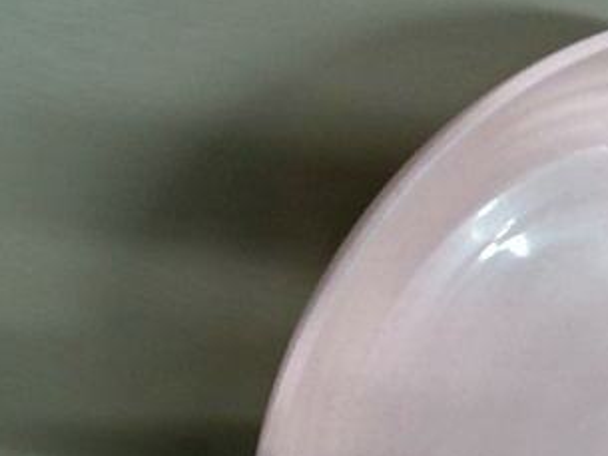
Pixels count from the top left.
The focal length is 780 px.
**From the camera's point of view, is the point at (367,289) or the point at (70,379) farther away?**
The point at (70,379)

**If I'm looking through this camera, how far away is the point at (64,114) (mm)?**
Around 176 mm

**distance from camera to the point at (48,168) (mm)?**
Around 178 mm

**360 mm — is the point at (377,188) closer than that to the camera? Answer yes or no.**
Yes

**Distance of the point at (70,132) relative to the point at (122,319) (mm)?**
Around 46 mm

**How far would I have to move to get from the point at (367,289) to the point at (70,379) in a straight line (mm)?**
Around 83 mm

